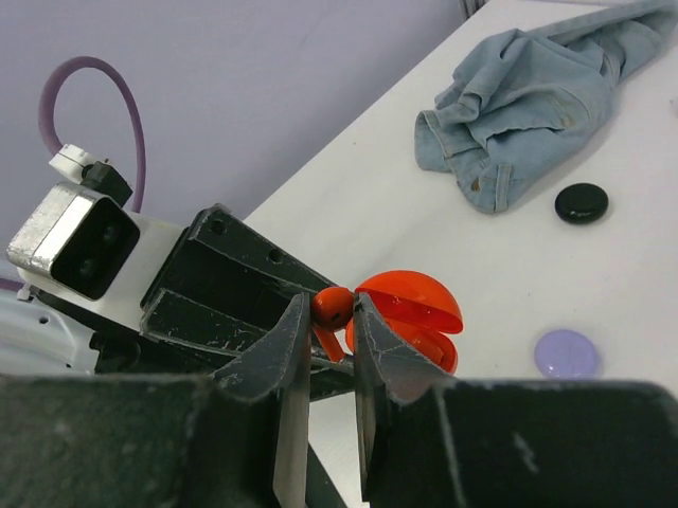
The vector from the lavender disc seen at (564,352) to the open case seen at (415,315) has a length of twenty-five centimetres.
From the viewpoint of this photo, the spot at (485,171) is forty-six centimetres away.
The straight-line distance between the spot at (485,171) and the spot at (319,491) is thirty-eight centimetres.
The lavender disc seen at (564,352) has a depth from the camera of thirty-five centimetres.
